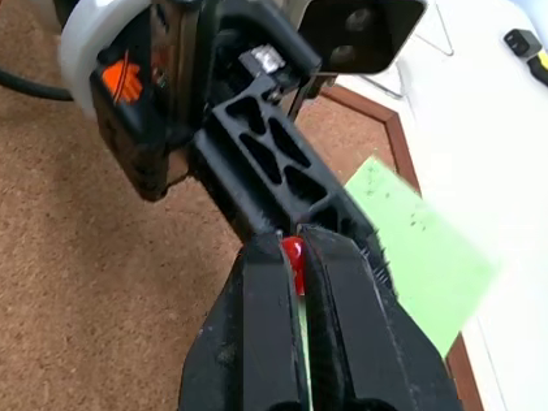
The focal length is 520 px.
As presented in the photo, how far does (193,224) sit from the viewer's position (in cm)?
22.9

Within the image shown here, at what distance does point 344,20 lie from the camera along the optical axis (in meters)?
0.17

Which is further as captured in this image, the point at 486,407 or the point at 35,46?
the point at 486,407

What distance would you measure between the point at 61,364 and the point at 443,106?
0.41 meters

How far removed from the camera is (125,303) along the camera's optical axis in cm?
19.1

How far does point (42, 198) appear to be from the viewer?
19.3 cm

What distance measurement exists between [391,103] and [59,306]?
12.63 inches

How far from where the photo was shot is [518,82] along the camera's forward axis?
64.6cm

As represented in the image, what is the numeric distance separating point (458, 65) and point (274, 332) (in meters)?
0.55

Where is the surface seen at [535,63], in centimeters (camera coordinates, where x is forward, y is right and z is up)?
(70.3, 35.5, 19.4)

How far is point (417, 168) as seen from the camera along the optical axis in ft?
1.27

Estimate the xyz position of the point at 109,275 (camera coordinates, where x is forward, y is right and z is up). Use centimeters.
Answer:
(19.3, -6.4, -2.7)

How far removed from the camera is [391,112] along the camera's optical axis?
0.39 metres

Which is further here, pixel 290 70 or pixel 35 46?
pixel 35 46

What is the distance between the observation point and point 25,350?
16.2 centimetres

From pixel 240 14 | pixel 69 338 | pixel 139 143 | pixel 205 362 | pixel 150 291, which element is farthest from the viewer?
pixel 150 291

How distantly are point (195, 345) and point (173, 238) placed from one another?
0.15 m

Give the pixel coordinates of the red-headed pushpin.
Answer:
[290,254]
